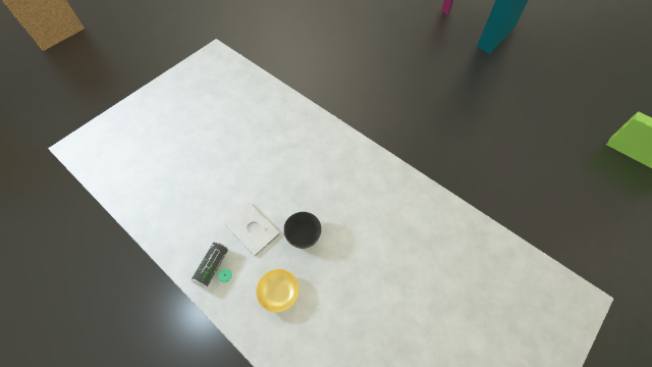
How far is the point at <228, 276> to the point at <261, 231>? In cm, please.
17
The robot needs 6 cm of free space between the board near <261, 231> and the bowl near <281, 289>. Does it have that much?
Yes
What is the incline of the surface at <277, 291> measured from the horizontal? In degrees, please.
0
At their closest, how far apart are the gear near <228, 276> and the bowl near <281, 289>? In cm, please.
9
